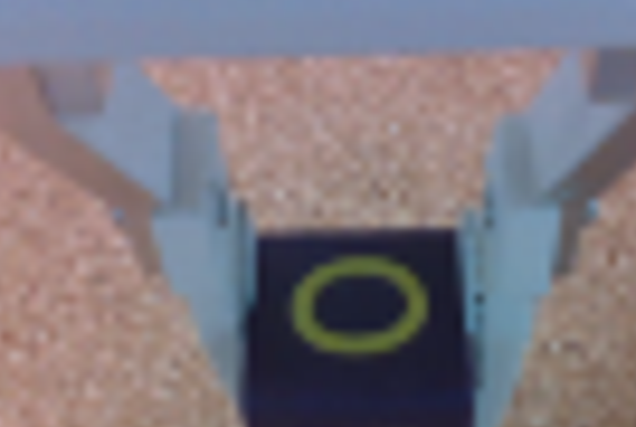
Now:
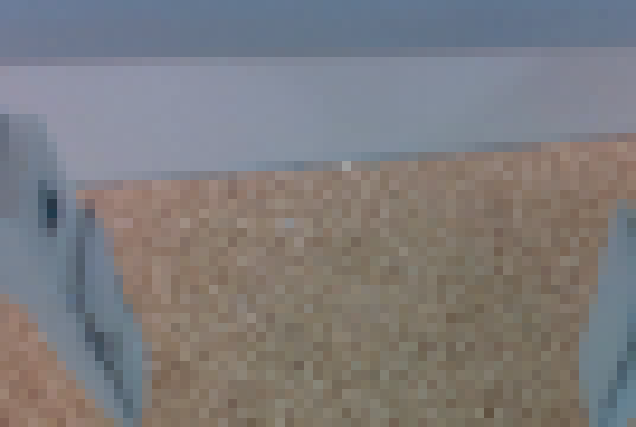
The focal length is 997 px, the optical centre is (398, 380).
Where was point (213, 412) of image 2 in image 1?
hidden
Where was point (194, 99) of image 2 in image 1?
out of view
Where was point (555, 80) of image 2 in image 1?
out of view
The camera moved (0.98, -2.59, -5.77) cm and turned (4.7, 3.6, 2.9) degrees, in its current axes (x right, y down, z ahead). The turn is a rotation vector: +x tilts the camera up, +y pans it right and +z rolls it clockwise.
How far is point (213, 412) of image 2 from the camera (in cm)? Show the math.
Match in image 1: hidden, so can't triangulate
Depth ~ 35.7 cm
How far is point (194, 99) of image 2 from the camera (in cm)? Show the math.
Match in image 1: out of view, so can't triangulate
Depth ~ 42.3 cm
